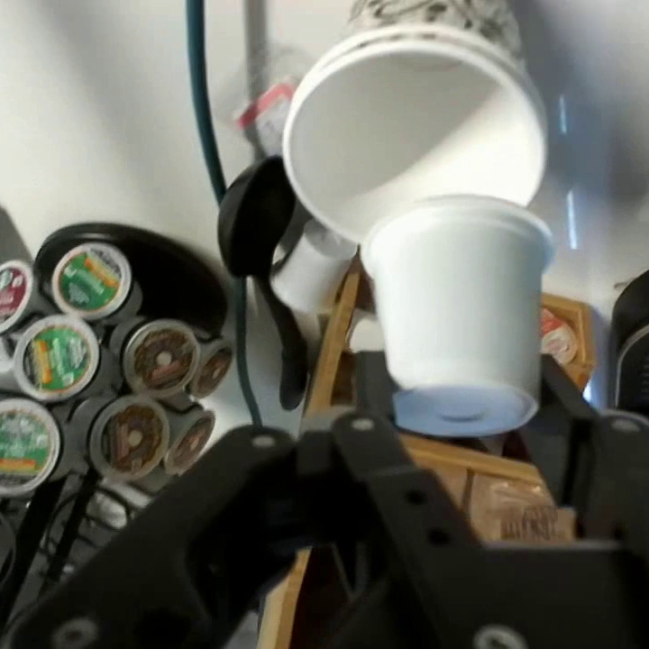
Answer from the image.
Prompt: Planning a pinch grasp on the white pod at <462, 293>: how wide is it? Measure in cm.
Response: 3.9 centimetres.

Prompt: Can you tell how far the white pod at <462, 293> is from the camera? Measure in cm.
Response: 15.3 centimetres.

